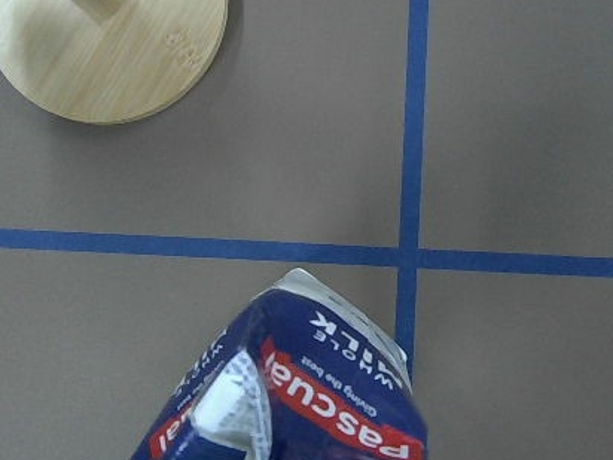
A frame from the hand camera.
How far away does pixel x=283, y=70 sit from the point where this was shot? 36 cm
How much extra depth does pixel x=612, y=225 have over pixel x=234, y=420? 19 cm
What distance is pixel x=545, y=179 from the camera at? 35 cm
Would you say pixel x=177, y=139 sits under 20 cm away from the camera? Reply YES or NO. NO
Depth to pixel x=118, y=57, please. 35 cm
What depth would a depth sensor at the camera report for pixel x=517, y=323? 35 cm
